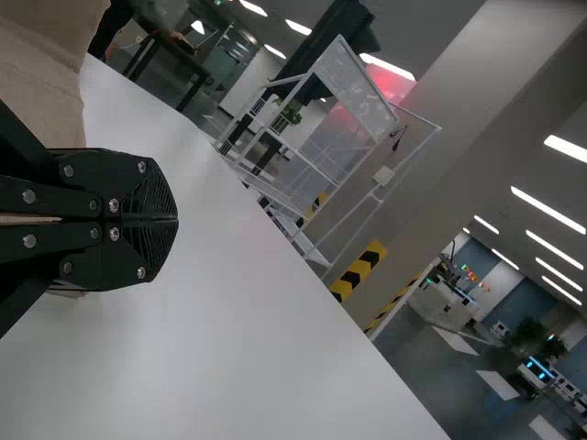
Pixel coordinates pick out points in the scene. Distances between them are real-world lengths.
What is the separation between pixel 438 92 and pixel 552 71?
2.144ft

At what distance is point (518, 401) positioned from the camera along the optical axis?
6079mm

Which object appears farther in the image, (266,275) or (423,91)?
(423,91)

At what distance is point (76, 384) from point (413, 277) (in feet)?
9.47

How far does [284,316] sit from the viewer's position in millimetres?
438

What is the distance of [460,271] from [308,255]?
7537mm

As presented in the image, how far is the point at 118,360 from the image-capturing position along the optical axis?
8.85 inches

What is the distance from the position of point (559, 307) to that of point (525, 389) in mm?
2345

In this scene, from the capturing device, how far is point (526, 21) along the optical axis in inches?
88.30

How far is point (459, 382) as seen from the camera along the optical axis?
4.34 m

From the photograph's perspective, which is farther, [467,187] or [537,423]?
[537,423]

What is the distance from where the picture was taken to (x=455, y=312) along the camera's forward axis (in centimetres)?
771.7

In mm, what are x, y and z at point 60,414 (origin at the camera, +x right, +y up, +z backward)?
(-117, -97, -176)

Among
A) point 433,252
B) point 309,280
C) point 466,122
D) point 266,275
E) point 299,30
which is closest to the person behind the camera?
point 266,275

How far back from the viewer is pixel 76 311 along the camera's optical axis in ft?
0.77

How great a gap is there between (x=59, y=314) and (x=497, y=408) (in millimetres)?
5689

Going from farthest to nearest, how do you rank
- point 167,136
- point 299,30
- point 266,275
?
point 299,30, point 167,136, point 266,275

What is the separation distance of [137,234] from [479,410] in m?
4.80

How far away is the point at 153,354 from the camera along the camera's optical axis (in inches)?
9.80

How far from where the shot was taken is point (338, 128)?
9.249 feet

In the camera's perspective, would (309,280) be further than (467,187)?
No

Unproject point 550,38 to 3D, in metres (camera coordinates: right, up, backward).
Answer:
(1.498, 1.064, -2.121)

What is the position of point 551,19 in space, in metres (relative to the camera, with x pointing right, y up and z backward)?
(1.524, 1.194, -2.152)
